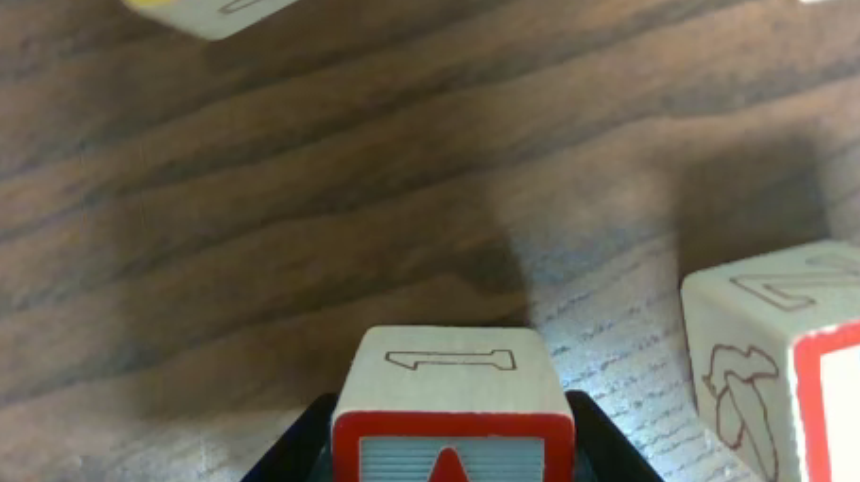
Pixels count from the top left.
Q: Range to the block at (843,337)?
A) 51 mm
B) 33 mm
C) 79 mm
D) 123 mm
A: C
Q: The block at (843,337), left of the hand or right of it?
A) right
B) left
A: A
